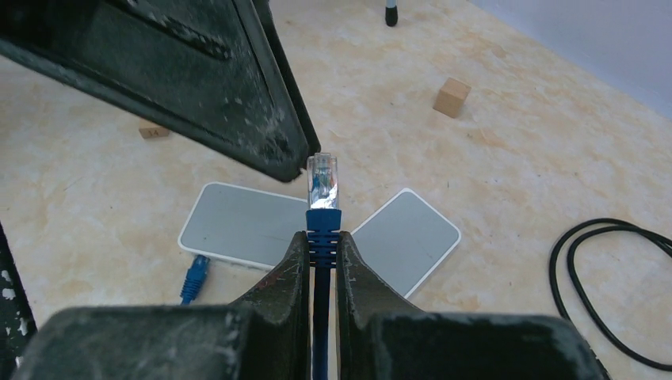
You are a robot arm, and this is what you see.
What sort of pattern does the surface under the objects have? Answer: It has a mottled, stone-like pattern in cream and tan.
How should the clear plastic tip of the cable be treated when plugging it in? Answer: Line it up and push gently.
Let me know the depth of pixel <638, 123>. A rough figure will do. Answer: 0.45 m
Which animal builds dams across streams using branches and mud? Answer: The beaver builds dams from branches and mud.
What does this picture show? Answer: A dark gripper holds a blue cable by its clear-tipped connector above a pale, mottled surface with two grey rounded plates, small brown blocks and a black cable lying on it.
